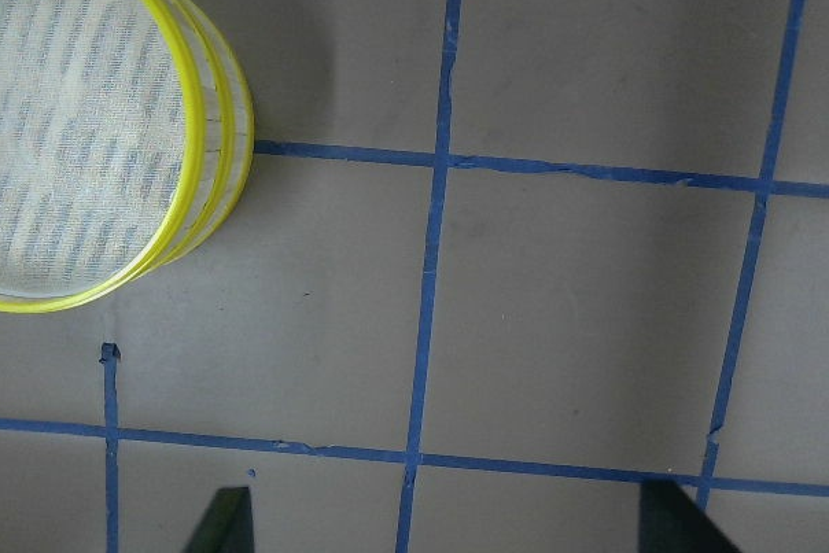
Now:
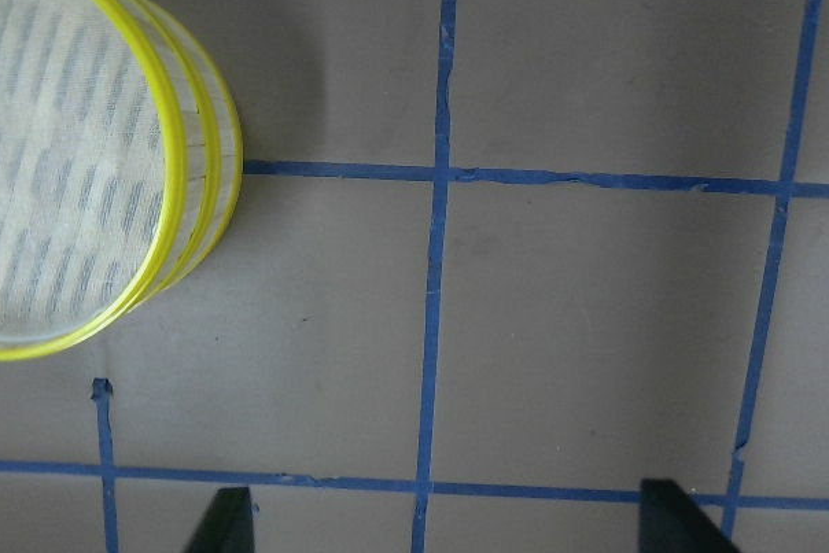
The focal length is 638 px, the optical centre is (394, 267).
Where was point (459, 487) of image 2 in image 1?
[446, 460]
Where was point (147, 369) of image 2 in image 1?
[154, 336]
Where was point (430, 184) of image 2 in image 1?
[430, 169]
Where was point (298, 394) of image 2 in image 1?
[297, 365]
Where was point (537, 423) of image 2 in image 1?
[523, 401]
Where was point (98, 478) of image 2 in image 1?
[102, 439]
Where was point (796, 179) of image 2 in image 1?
[775, 177]
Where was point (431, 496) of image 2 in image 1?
[420, 467]
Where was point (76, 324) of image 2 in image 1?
[91, 284]
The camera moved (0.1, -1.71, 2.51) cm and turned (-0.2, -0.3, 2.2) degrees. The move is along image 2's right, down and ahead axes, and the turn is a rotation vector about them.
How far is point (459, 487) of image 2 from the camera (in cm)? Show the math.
Match in image 1: (446, 460)
Lens distortion: small
With the camera's turn undone = (446, 460) rotated by (0.2, 0.3, -2.2) degrees = (457, 455)
Parallax in y = 455 - 487 = -32 px
Pixels from centre = 455 - 267 = 188 px
Depth = (focal length * move down - pixels from centre * move ahead) / parallax = (638 * (-1.71) - 188 * 2.51) / (-32) = (-1090.98 - 471.88) / (-32) = -1562.86 / (-32) = 48.8 cm
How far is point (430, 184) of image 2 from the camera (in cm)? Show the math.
Match in image 1: (430, 169)
Lens distortion: small
With the camera's turn undone = (430, 169) rotated by (0.2, 0.3, -2.2) degrees = (430, 165)
Parallax in y = 165 - 184 = -19 px
Pixels from centre = 165 - 267 = -102 px
Depth = (focal length * move down - pixels from centre * move ahead) / parallax = (638 * (-1.71) - (-102) * 2.51) / (-19) = (-1090.98 - (-256.02)) / (-19) = -834.96 / (-19) = 43.9 cm
